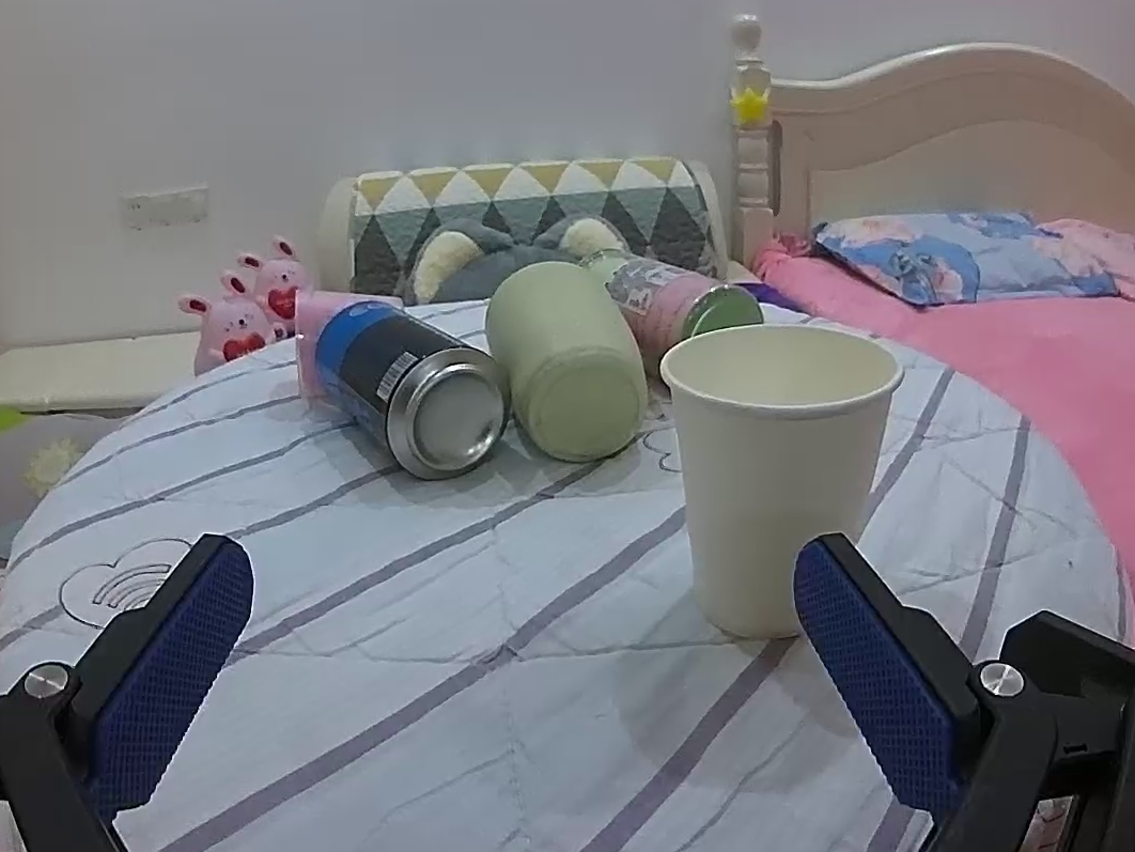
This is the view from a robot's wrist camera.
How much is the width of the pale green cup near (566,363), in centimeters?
6.4 centimeters
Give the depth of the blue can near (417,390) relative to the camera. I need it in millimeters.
282 millimeters
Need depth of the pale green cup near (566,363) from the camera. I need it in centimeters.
29.3 centimeters
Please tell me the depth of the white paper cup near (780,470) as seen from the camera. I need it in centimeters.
16.1 centimeters
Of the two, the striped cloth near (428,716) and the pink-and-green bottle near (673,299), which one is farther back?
the pink-and-green bottle
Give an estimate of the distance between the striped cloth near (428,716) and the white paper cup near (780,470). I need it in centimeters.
11.8 centimeters
